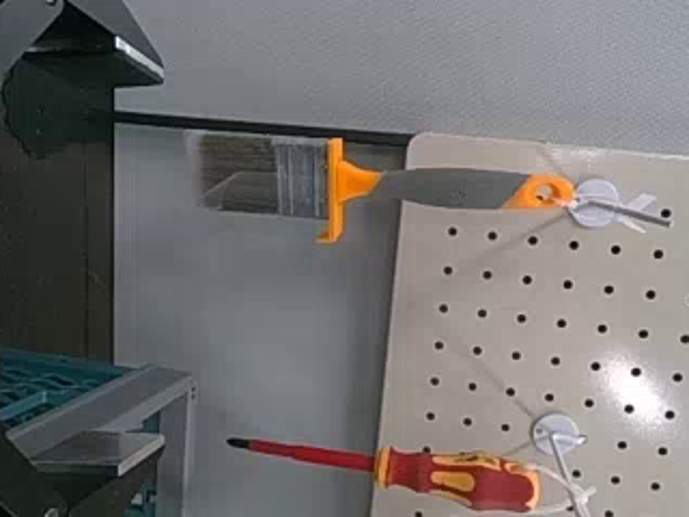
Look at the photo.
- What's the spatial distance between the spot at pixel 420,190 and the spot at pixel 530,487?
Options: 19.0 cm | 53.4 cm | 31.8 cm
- 19.0 cm
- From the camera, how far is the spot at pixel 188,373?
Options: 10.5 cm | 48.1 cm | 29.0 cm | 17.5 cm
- 29.0 cm
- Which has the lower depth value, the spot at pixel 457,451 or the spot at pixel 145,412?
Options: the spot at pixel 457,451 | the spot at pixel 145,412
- the spot at pixel 145,412
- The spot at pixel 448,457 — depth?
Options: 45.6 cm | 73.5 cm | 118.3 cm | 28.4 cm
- 28.4 cm
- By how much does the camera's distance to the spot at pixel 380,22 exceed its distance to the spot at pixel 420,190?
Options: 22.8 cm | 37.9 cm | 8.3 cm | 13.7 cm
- 8.3 cm
